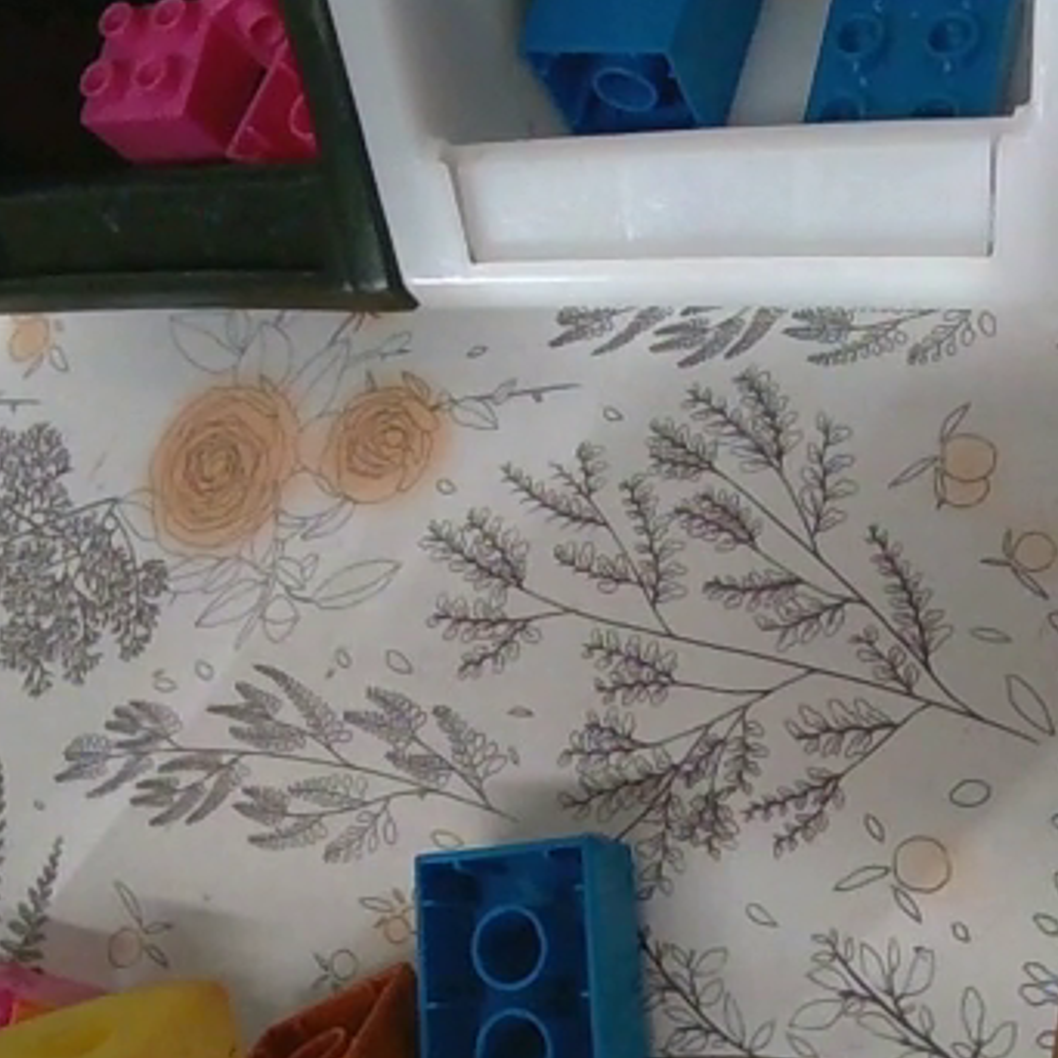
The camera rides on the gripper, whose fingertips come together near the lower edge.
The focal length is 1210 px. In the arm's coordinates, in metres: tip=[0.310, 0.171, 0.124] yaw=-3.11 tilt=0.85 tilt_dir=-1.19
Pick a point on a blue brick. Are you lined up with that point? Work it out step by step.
Blue brick: pixel (533, 1003)
Spot straight below the gripper: (897, 1018)
Error right in the image ≈ -0.053 m
Error up in the image ≈ 0.004 m
Image right, in the arm's axes = (cos(yaw), sin(yaw)) = (cos(-3.11), sin(-3.11)) = (-1.000, -0.032)
Image up, in the arm's axes = (-sin(yaw), cos(yaw)) = (0.032, -1.000)
Move = error right × image right + error up × image up = -0.053 × (-1.000, -0.032) + 0.004 × (0.032, -1.000) = (0.053, -0.002) m
New position = tip + move = (0.310, 0.171) + (0.053, -0.002) = (0.363, 0.169) m
Length of the move = √(0.053² + (-0.002)²) = 0.053 m
Lined up (within 0.02 m)? 0.053 ≥ 0.02, so no
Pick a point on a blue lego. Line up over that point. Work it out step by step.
Blue lego: pixel (923, 29)
Spot straight below the gripper: (897, 1018)
Error right in the image ≈ 0.025 m
Error up in the image ≈ 0.162 m
Image right, in the arm's axes = (cos(yaw), sin(yaw)) = (cos(-3.11), sin(-3.11)) = (-1.000, -0.032)
Image up, in the arm's axes = (-sin(yaw), cos(yaw)) = (0.032, -1.000)
Move = error right × image right + error up × image up = 0.025 × (-1.000, -0.032) + 0.162 × (0.032, -1.000) = (-0.020, -0.163) m
New position = tip + move = (0.310, 0.171) + (-0.020, -0.163) = (0.290, 0.008) m
Length of the move = √((-0.020)² + (-0.163)²) = 0.164 m
Lined up before moving (within 0.02 m)? 0.164 ≥ 0.02, so no
